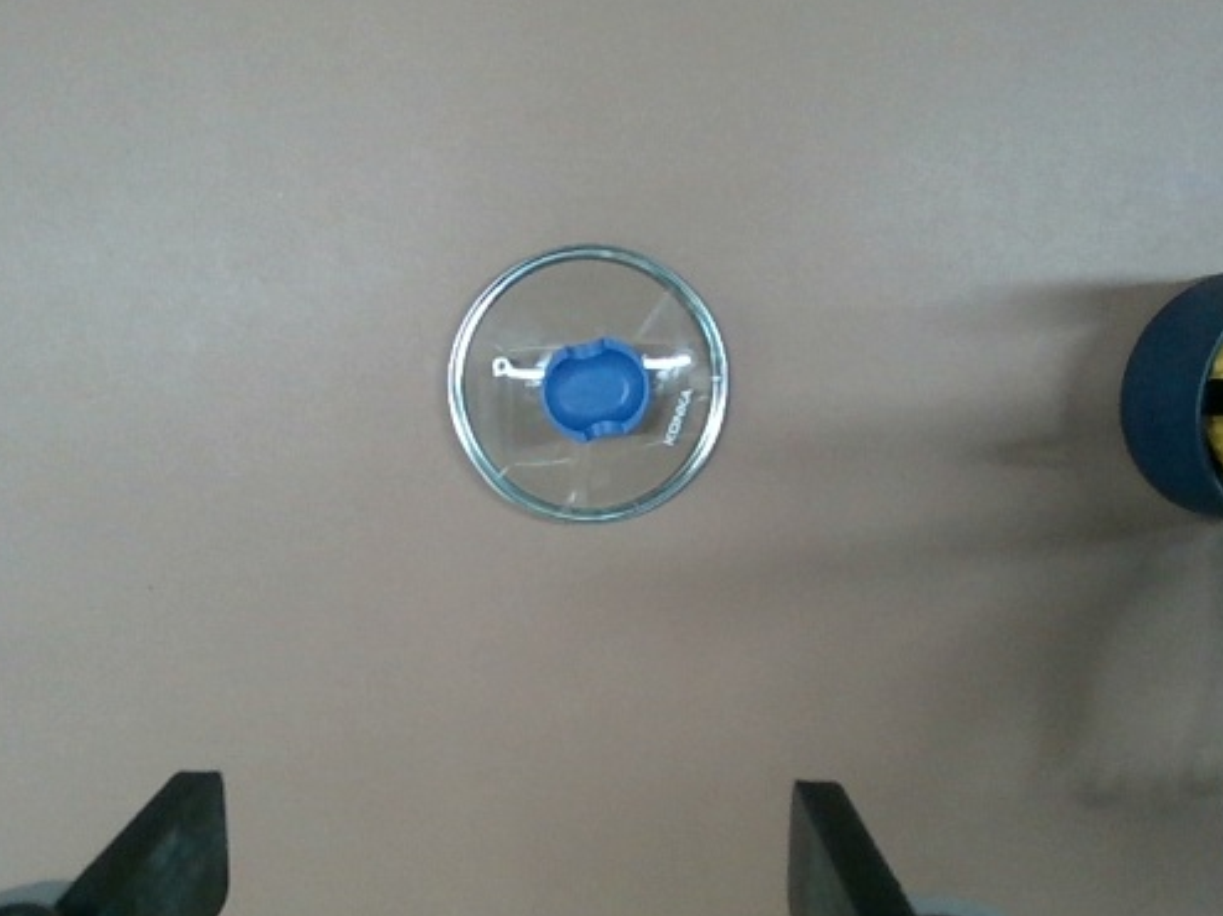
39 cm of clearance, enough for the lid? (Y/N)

Y.

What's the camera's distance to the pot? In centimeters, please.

~53.8 cm.

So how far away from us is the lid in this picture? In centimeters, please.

~54.5 cm.

